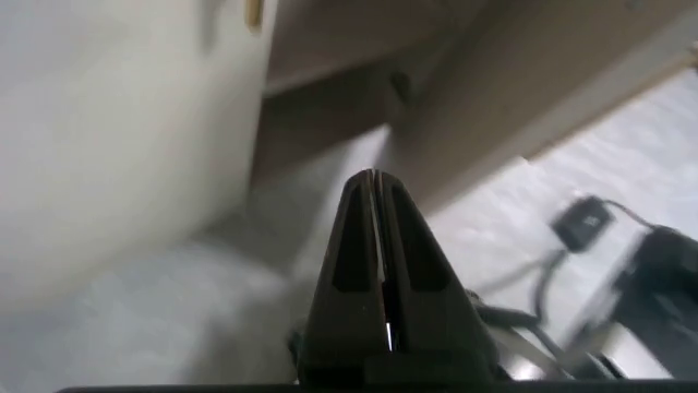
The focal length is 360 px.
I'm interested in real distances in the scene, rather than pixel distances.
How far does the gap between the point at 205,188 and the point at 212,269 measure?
23.4 cm

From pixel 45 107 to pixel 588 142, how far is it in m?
1.327

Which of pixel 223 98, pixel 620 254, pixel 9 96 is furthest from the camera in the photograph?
pixel 620 254

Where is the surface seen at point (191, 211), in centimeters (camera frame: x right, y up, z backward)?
(-25.8, -1.5, -57.8)

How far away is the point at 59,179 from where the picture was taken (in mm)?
315

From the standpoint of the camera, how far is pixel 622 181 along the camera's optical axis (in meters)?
1.154

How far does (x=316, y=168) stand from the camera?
84.6cm

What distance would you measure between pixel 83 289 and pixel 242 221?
29.4 cm

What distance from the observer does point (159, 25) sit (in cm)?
24.6

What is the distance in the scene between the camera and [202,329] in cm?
66.1

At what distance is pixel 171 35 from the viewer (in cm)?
25.9

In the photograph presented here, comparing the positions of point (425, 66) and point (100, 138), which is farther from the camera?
point (425, 66)

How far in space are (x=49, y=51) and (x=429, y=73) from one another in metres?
0.584

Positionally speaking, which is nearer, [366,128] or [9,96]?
[9,96]

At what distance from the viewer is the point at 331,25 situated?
0.491m

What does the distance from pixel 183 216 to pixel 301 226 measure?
27.1 cm

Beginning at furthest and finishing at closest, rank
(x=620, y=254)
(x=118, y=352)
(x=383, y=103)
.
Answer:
(x=620, y=254) > (x=383, y=103) > (x=118, y=352)

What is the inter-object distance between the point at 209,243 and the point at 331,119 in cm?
36.1

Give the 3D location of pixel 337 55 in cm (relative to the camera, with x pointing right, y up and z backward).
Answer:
(-1.7, 19.6, -47.5)

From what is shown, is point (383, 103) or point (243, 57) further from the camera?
point (383, 103)

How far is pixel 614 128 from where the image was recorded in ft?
3.970

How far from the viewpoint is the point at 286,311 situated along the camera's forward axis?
2.393ft

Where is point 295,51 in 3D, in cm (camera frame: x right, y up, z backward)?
(-7.0, 19.1, -45.2)
